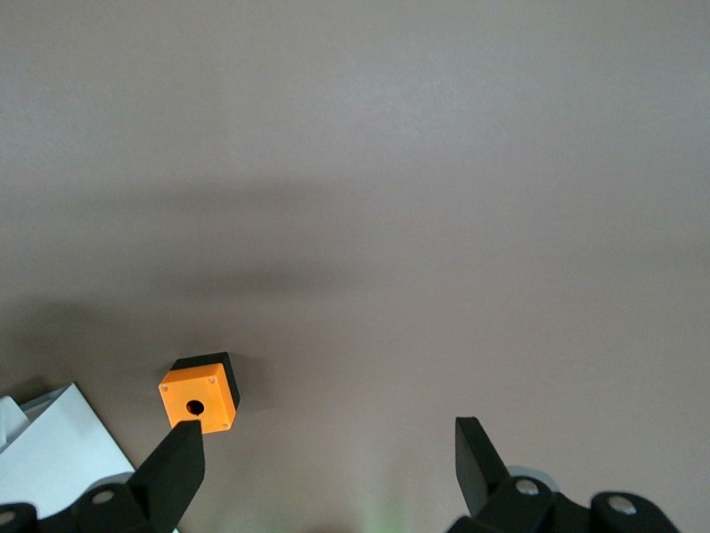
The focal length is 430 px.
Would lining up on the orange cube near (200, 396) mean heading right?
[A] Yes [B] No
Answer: [B] No
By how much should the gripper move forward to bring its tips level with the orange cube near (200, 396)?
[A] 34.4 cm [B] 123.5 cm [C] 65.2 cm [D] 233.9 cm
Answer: [A] 34.4 cm
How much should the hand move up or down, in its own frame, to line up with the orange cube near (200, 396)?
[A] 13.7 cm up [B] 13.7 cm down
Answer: [B] 13.7 cm down
